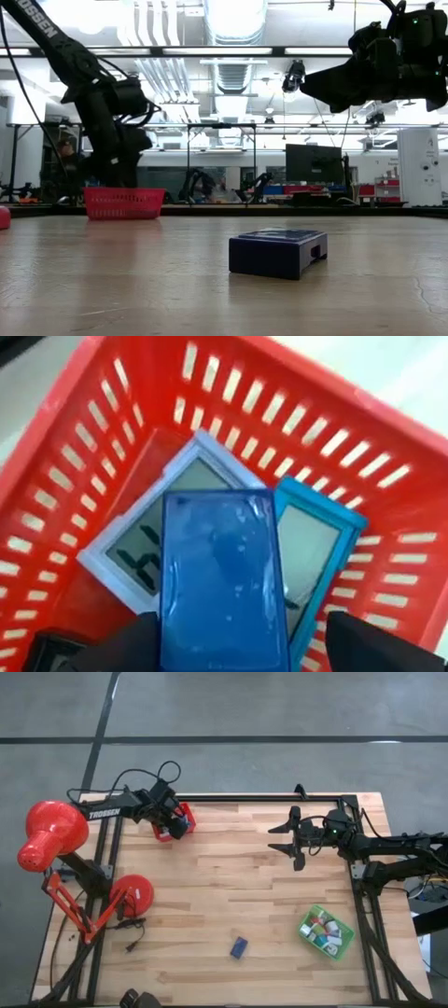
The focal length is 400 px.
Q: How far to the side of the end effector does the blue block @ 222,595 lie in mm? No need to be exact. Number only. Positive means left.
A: 7
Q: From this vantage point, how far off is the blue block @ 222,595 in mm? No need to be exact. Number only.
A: 104
